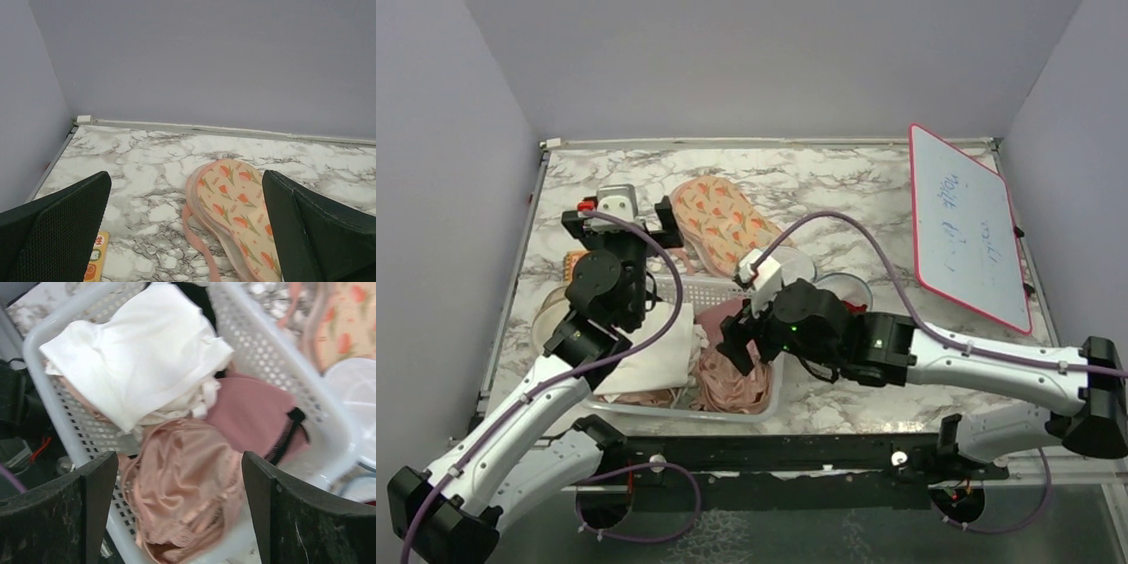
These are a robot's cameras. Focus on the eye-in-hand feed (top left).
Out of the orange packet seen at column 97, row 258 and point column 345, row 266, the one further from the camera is the orange packet seen at column 97, row 258.
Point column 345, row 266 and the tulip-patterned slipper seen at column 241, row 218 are 41.5 centimeters apart.
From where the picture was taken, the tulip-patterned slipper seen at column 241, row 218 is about 46.2 centimeters away.
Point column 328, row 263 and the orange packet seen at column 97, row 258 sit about 43.2 centimeters from each other.
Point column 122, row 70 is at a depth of 63.1 centimeters.
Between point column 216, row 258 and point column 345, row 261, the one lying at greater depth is point column 216, row 258.
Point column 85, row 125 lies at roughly 69.7 centimeters from the camera.
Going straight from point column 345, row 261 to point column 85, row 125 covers 71.1 centimeters.
